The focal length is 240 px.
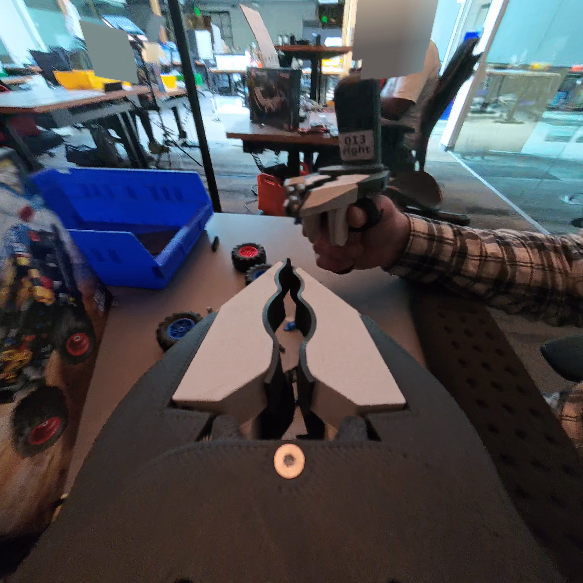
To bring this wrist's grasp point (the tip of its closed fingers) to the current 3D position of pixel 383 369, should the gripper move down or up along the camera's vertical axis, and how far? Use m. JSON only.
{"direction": "down", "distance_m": 0.039}

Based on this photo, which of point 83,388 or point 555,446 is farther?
point 83,388

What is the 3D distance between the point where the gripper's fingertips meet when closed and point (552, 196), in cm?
356.3

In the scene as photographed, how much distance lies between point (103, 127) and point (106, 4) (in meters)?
4.607

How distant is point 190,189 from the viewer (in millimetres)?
451

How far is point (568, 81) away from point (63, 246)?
4.787 meters

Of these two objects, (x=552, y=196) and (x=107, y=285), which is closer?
(x=107, y=285)

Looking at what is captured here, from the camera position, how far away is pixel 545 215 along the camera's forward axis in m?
2.142

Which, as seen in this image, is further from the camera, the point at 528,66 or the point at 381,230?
the point at 528,66

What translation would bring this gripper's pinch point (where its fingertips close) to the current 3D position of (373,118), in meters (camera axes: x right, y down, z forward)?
(0.085, -0.163, 0.101)

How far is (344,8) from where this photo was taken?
14.353 feet

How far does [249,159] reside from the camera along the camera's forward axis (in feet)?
10.261

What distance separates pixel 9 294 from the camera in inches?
7.29

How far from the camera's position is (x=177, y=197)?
461 millimetres

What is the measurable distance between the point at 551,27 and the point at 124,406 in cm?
450.8

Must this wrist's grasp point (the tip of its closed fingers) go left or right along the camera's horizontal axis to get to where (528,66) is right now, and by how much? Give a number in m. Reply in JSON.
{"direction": "right", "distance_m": 2.639}

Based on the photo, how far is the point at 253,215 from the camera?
536 millimetres

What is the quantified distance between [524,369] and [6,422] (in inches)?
17.38

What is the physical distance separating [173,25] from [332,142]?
792mm

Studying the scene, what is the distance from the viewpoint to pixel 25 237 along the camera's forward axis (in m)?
0.214

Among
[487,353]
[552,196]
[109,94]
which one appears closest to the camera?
[487,353]

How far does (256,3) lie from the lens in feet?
15.349

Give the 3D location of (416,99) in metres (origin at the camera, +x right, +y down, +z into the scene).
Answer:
(0.705, -1.085, 1.380)

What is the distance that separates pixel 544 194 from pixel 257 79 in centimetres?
294.0

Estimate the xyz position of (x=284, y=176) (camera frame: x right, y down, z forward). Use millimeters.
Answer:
(-58, -939, 1993)

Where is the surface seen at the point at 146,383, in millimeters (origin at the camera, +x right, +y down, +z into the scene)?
(-41, 26, 69)

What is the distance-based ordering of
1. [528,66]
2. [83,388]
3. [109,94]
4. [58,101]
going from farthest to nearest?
[528,66] → [109,94] → [58,101] → [83,388]
